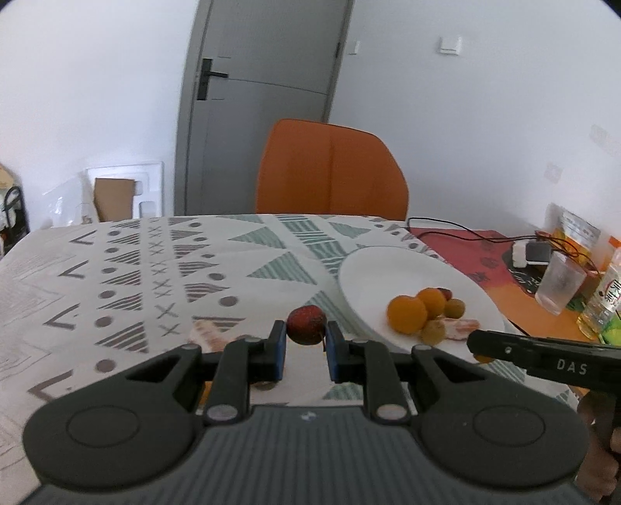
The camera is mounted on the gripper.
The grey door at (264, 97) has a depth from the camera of 141.8 cm.
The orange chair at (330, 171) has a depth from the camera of 79.2 cm.
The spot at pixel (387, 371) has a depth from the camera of 7.9 cm.
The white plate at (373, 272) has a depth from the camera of 34.7 cm.
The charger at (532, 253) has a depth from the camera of 51.9 cm.
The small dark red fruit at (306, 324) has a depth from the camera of 14.0 cm.
